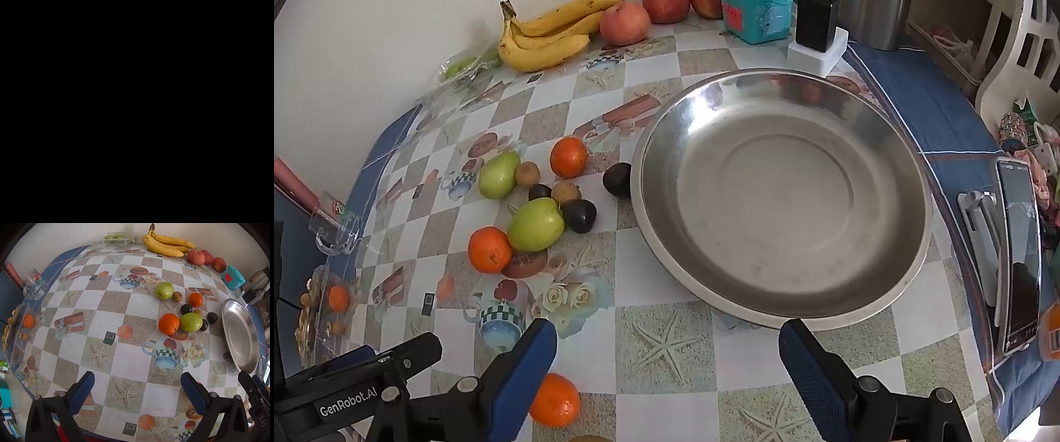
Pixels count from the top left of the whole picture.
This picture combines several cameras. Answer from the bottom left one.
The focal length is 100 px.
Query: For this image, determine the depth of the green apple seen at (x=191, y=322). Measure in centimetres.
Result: 17 cm
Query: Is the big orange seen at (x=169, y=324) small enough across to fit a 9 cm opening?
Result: yes
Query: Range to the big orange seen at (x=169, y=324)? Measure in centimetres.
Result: 17 cm
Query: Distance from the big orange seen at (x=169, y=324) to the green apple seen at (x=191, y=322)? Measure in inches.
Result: 2 in
